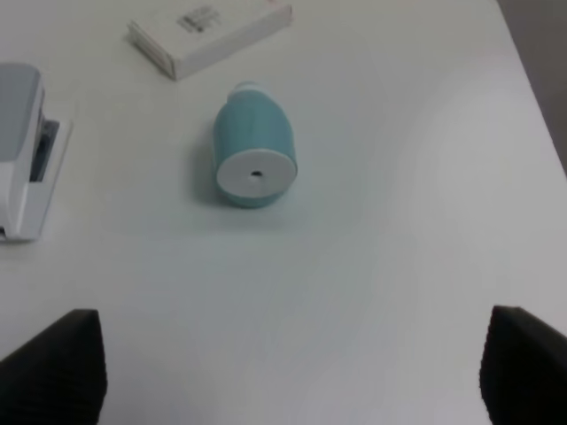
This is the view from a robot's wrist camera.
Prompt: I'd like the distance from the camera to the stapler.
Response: ~381 mm

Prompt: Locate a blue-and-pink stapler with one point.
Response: Not visible

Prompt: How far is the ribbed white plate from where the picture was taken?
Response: No ribbed white plate in this image

